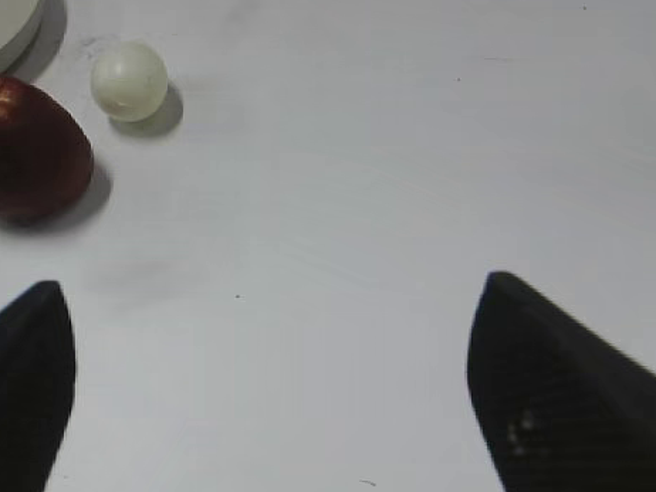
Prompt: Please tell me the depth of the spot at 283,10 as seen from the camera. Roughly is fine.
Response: The distance from the camera to the spot at 283,10 is 48 cm.

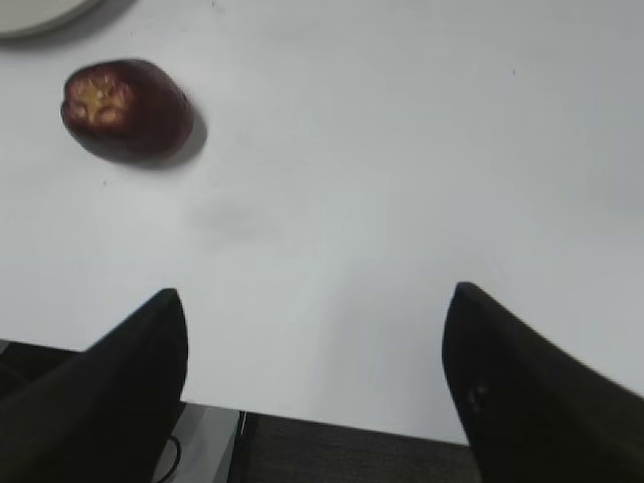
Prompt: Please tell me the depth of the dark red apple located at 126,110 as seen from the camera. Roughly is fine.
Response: The distance from the camera to the dark red apple located at 126,110 is 28 cm.

